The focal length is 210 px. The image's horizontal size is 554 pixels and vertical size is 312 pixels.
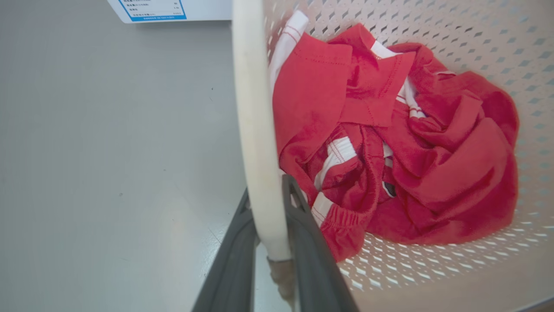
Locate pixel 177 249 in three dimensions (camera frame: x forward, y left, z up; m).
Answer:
(0.192, 0.091, -0.075)

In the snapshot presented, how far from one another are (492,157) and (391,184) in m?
0.086

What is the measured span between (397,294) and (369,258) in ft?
0.128

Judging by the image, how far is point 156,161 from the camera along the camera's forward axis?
19.4cm

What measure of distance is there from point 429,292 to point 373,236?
7.1 cm

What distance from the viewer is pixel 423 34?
0.688 feet

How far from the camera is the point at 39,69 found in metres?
0.177

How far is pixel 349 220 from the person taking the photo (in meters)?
0.170

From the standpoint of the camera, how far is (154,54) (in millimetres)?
201

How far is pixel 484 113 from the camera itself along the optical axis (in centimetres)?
21.7

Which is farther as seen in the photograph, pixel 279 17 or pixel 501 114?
pixel 501 114

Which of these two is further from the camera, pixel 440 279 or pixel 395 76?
pixel 395 76

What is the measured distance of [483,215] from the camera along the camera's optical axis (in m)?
0.188

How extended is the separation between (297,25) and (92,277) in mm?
262

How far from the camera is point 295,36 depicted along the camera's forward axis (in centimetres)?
15.6

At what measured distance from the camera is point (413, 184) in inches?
7.65

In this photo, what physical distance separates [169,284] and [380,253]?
0.606 ft

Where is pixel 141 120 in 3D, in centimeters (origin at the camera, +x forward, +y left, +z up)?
(19.4, 12.5, 4.2)

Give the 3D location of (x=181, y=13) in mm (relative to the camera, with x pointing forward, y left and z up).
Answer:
(204, 93, 148)

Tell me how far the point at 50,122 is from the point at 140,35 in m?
0.111
